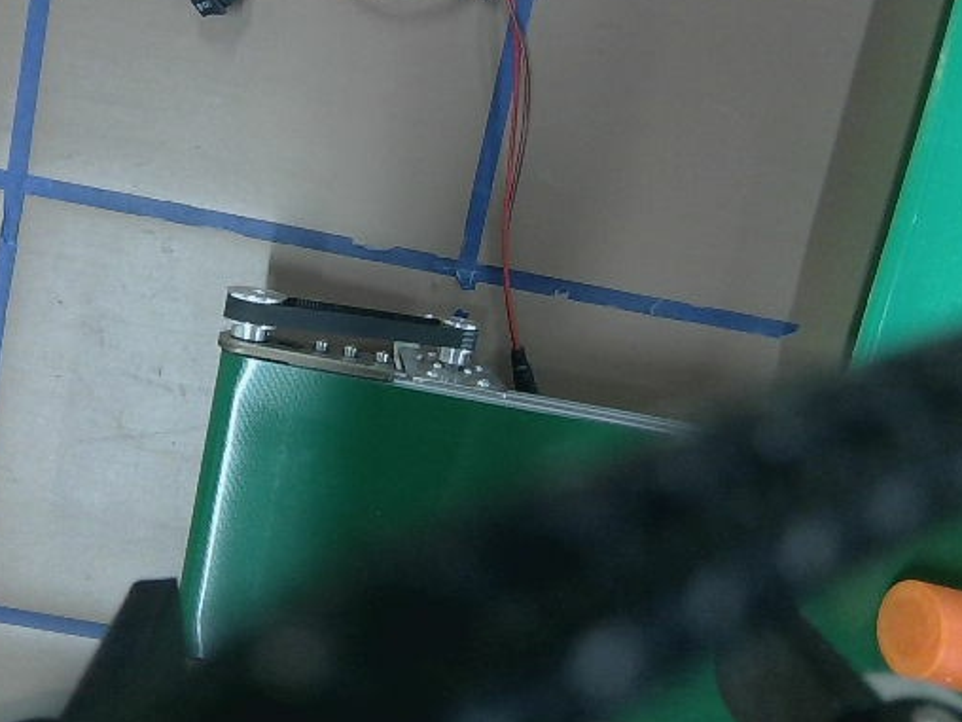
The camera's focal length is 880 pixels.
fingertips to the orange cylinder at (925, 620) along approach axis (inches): 8.9
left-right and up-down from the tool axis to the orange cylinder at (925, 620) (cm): right 23.7, down 12.4
